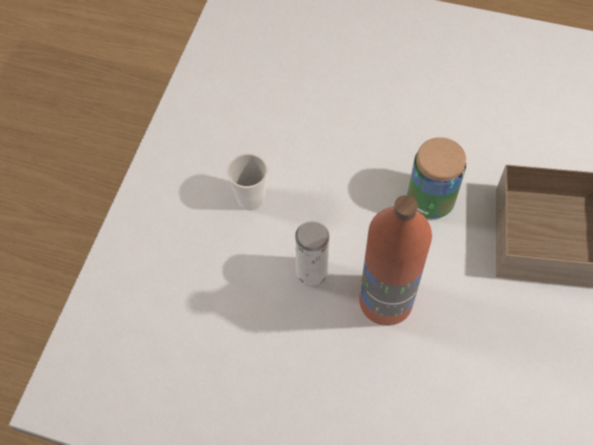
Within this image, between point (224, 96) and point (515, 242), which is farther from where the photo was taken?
point (224, 96)

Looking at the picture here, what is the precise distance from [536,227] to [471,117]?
0.247 metres

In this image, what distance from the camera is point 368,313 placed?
1.298 m

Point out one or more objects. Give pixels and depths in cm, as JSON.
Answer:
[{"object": "jar", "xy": [437, 177], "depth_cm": 128.5}, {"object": "bottle", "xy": [394, 261], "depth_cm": 110.6}, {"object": "cup", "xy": [248, 176], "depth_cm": 140.6}, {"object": "can", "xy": [311, 252], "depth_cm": 123.2}]

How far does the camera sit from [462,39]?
1.593 m

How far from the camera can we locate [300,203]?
4.656ft

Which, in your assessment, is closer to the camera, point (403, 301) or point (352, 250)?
point (403, 301)

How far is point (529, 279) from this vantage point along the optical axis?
1339 mm

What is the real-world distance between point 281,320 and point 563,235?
1.630 ft

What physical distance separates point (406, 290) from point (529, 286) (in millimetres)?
264

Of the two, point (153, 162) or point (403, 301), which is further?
point (153, 162)

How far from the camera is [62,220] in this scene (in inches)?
92.67

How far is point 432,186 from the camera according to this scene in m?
1.306

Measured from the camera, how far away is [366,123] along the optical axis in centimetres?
150.0

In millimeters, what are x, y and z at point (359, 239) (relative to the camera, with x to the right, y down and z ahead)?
(107, 29, 1383)

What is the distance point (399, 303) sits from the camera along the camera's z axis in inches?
48.41

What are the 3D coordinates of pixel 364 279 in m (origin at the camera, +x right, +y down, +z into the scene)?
(0.103, 0.086, 1.225)

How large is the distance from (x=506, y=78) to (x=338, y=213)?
1.428 ft
